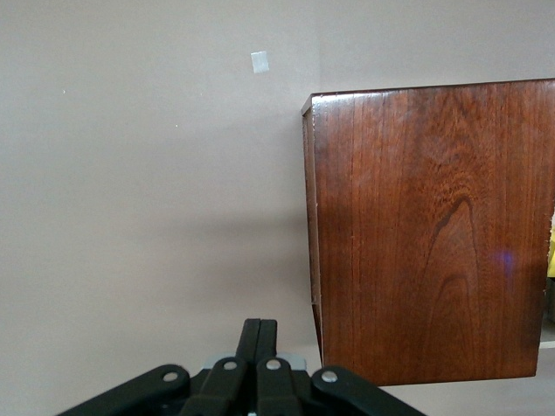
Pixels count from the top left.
1. Where in the image can you see the box? Answer 'N/A' if you can't see it.
(426, 234)
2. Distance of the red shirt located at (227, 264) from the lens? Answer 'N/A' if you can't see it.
N/A
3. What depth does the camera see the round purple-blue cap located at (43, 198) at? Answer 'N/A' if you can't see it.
N/A
4. Depth of the surface at (45, 139) from the viewer?
The camera is 0.55m from the surface at (45, 139).
